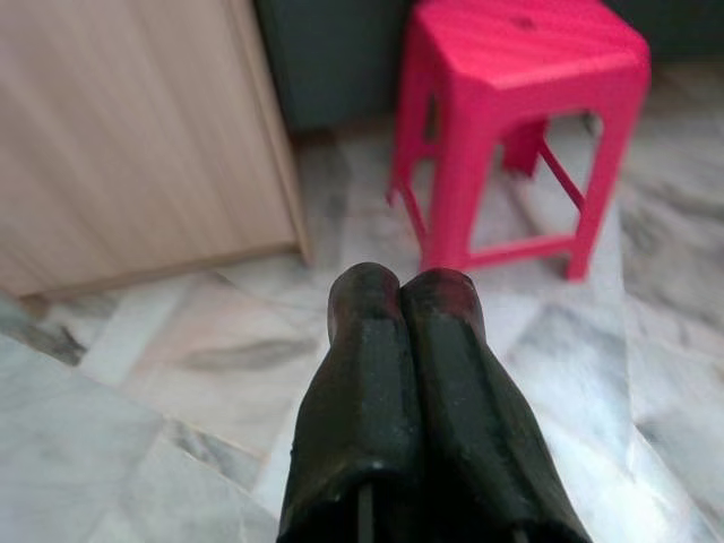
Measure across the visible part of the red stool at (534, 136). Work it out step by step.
Physical span ≈ 39.9 cm
Endpoints: (398, 121), (625, 147)
Span in pixels = sqrt((625 - 398)^2 + (147 - 121)^2) = 228 px
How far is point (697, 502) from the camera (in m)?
0.67
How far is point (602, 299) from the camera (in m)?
0.88
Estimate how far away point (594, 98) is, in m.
0.60
